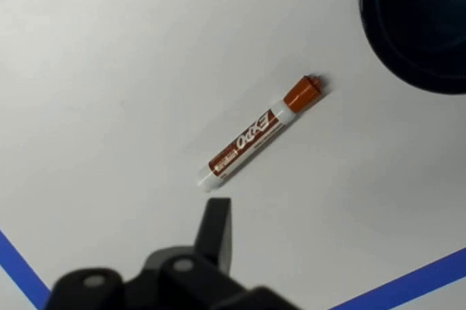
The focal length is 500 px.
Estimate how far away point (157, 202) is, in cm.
40.2
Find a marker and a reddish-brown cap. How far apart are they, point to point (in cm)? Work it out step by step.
Marker: at (280, 114), depth: about 35.9 cm
Reddish-brown cap: at (304, 94), depth: about 34.9 cm
Difference in the image plane: about 2.1 cm
Depth difference = 35.9 - 34.9 = 1.0 cm
Distance = sqrt(difference in the image plane^2 + depth difference^2) = sqrt(2.1^2 + 1.0^2) = 2.3 cm
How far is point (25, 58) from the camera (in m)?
0.372
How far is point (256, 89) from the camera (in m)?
0.363
